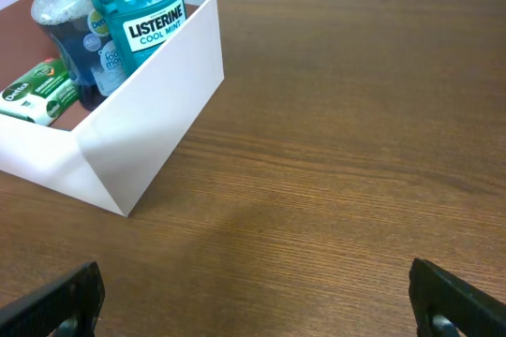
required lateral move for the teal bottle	Left
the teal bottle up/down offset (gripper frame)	8 cm up
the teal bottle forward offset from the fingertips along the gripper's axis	19 cm
